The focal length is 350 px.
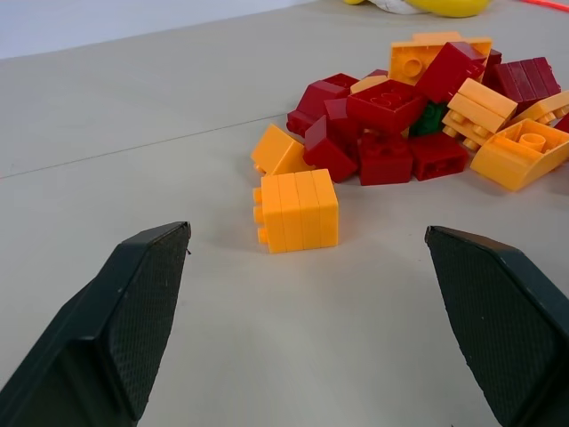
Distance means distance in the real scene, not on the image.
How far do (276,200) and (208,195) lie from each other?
2.72 inches

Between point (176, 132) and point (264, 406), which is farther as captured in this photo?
point (176, 132)

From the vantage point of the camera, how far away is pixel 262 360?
13.6cm

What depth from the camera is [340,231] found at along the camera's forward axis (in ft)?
0.628

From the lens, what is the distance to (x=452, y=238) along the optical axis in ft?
0.290

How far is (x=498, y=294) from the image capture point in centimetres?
6.9

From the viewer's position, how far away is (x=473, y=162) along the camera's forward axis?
218 millimetres

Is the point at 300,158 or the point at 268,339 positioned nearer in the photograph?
the point at 268,339

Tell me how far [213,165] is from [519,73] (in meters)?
0.218

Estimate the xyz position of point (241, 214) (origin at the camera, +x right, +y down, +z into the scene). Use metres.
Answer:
(-0.026, 0.000, 0.207)

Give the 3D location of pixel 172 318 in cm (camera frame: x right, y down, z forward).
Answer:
(-2.8, 2.6, 8.8)

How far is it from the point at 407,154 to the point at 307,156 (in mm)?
60

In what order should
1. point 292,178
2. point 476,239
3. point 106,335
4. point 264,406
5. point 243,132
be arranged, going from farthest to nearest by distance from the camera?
point 243,132
point 292,178
point 264,406
point 476,239
point 106,335

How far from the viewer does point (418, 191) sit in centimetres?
21.3

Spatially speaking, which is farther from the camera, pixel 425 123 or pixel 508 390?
pixel 425 123

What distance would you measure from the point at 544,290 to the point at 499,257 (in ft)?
0.033

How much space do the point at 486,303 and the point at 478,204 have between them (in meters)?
0.148

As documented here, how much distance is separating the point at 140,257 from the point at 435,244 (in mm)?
77

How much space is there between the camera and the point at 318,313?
15.2 cm

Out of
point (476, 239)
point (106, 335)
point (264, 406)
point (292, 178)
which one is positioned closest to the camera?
point (106, 335)

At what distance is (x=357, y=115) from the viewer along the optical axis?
0.702 feet

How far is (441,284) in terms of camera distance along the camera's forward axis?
0.094 metres

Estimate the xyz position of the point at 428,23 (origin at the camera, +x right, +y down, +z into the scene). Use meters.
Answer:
(0.187, -0.250, 0.452)
